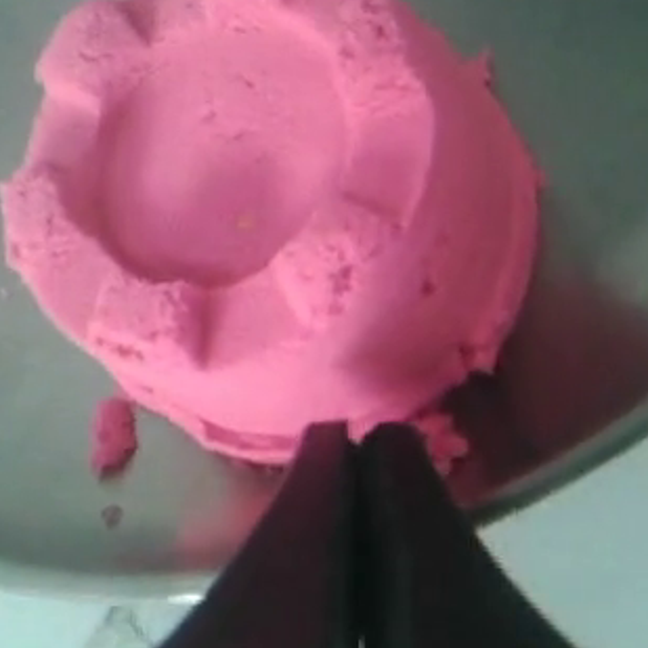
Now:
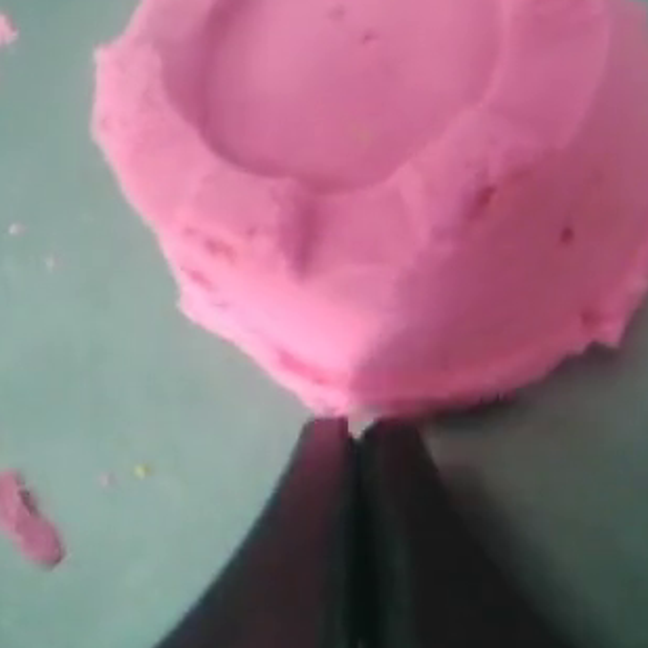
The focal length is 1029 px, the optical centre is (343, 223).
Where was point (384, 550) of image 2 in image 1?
on the gripper
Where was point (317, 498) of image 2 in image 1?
on the gripper
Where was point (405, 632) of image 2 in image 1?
on the gripper
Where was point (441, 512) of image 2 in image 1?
on the gripper
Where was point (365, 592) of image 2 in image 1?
on the gripper
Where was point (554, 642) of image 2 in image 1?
on the gripper
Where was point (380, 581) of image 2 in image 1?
on the gripper
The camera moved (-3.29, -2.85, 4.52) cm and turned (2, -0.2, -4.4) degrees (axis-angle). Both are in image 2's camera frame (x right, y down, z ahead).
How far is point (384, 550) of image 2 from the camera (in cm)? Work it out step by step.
In image 1: it moves with the camera, so can't triangulate
Depth by eye ≈ 8.8 cm
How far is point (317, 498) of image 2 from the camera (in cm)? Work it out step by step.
In image 1: it moves with the camera, so can't triangulate
Depth by eye ≈ 9.6 cm
